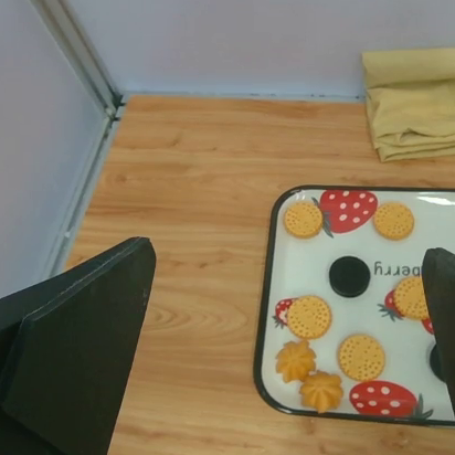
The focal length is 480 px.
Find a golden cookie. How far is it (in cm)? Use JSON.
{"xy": [361, 355], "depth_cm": 49.3}
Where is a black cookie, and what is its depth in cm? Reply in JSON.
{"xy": [348, 270], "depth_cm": 54.6}
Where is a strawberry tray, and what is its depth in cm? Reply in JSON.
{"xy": [400, 393], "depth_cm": 47.7}
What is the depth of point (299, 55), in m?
0.652
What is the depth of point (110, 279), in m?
0.116
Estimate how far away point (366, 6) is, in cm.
57.2
